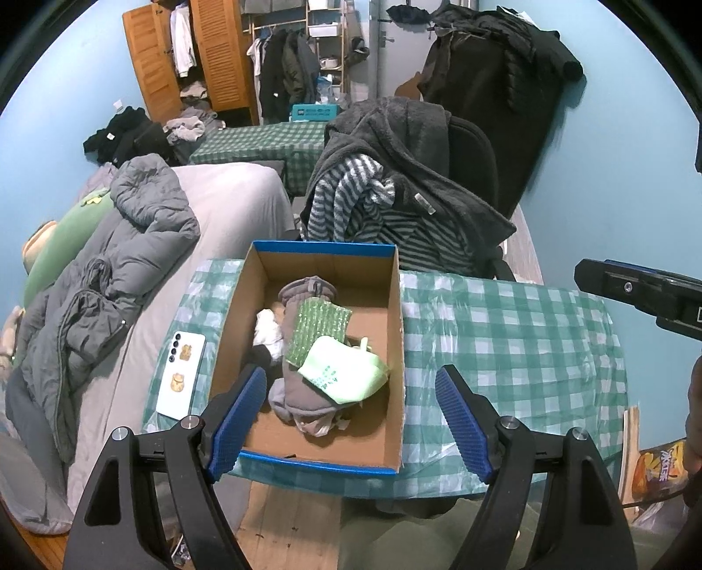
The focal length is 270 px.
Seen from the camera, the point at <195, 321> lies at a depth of 44.9 centimetres.
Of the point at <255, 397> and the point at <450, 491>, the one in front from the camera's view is the point at <255, 397>.
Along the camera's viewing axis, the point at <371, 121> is 50.7 centimetres out.
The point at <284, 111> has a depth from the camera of 175.4 centimetres.
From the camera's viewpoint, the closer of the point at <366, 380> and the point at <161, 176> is the point at <366, 380>.
